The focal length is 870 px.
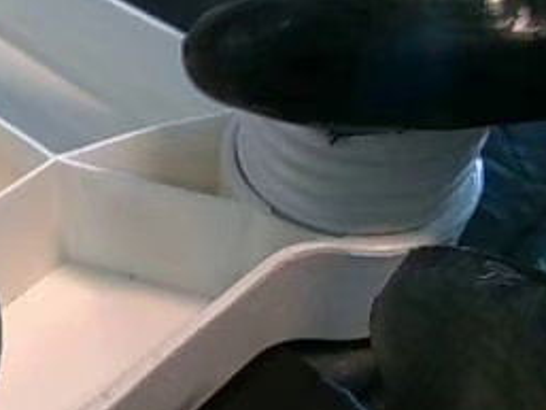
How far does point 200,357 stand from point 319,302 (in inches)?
1.14

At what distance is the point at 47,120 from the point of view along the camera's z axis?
0.687 feet

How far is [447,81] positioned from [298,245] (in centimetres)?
4.6

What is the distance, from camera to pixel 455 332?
8.9 cm

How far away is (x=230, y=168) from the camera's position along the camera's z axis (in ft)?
0.569

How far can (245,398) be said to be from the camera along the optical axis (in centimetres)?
17.3

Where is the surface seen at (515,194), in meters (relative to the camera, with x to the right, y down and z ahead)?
(0.057, -0.002, 0.219)

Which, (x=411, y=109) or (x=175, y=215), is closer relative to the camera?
(x=411, y=109)

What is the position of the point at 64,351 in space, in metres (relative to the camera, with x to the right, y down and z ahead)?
(-0.041, 0.029, 0.165)

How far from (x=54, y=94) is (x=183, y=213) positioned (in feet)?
0.215

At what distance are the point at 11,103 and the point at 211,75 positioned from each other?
9.1cm

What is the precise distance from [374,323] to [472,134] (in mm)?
60

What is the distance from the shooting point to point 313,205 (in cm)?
16.3

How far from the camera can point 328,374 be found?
177mm

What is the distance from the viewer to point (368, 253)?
165 millimetres

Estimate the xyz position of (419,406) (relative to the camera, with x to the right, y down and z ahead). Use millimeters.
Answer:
(16, 22, 96)

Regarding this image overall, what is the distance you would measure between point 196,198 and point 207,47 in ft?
0.124

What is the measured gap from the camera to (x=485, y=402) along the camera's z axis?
0.269 feet

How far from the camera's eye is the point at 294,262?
162 millimetres
